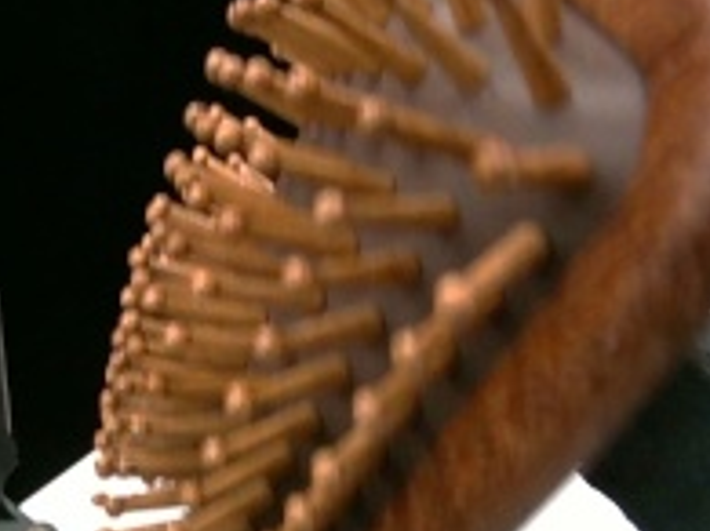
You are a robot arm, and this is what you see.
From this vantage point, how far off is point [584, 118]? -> 7.3 centimetres
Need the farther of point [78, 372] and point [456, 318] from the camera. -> point [78, 372]
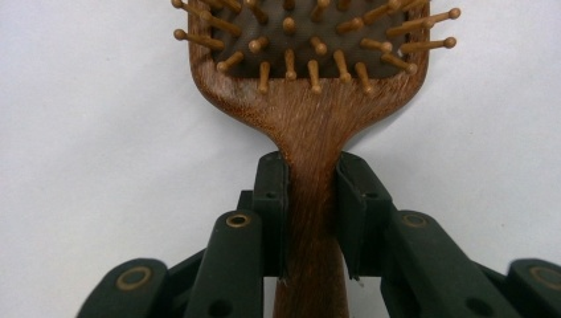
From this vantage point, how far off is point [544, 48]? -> 10.4 centimetres
